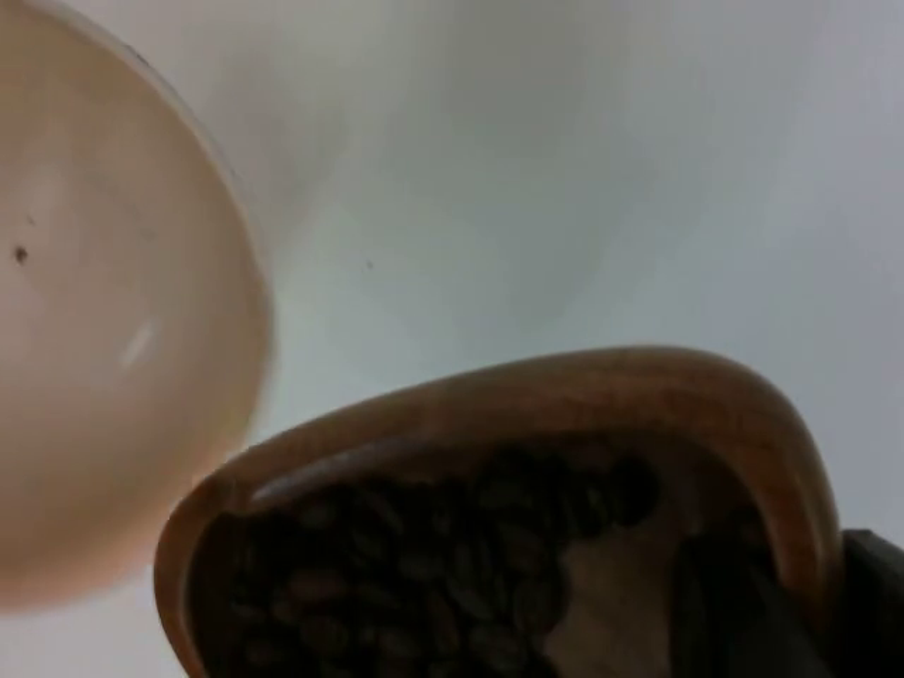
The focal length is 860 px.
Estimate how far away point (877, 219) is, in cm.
34.7
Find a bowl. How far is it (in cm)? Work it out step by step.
Pixel: (113, 325)
Endpoints: (137, 58), (137, 567)
Size in the image = 567 - 58 = 509 px
Real size ≈ 19.7 cm
Distance from the camera = focal length · real size / size in the image = 860 · 19.7 / 509 = 33.3 cm
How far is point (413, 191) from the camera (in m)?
0.336
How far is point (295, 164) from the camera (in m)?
0.333
